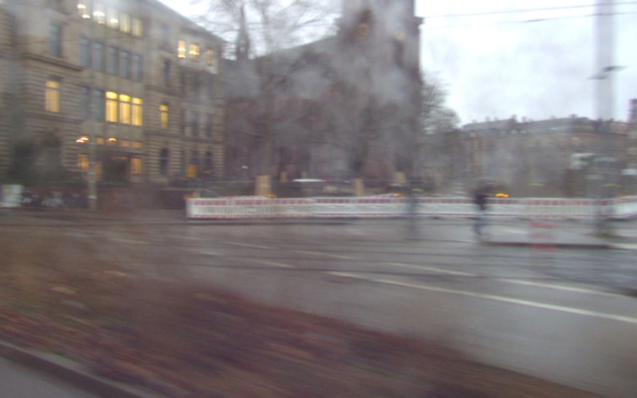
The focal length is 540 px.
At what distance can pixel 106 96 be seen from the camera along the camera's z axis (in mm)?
48400

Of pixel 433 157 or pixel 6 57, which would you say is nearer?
pixel 6 57

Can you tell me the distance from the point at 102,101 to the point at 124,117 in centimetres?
317

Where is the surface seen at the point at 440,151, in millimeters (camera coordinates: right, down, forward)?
(16858, -6473, 77220)

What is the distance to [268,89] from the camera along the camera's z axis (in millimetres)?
41547

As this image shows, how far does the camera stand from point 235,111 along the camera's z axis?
132 feet

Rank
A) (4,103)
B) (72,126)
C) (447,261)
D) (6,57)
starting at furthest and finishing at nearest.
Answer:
(72,126) > (6,57) > (4,103) > (447,261)

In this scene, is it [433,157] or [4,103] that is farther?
[433,157]

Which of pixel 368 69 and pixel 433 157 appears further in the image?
pixel 433 157

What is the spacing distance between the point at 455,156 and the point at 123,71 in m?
47.4

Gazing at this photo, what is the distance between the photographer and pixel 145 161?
53702 mm

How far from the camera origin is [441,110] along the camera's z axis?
49659 mm

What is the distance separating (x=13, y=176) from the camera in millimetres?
37162

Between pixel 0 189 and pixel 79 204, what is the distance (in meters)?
6.18

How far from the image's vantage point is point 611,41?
17.0m

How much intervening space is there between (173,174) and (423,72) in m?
27.6

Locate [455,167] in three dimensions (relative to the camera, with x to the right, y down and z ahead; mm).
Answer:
(18901, -4347, 77827)

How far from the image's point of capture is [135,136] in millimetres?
52461

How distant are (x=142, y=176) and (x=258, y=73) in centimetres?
1901

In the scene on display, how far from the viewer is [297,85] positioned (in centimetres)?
3914

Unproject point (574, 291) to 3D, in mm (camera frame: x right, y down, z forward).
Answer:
(12454, 4377, 28128)

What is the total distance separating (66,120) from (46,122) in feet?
22.3

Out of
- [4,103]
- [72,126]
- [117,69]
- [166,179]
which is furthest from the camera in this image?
[166,179]
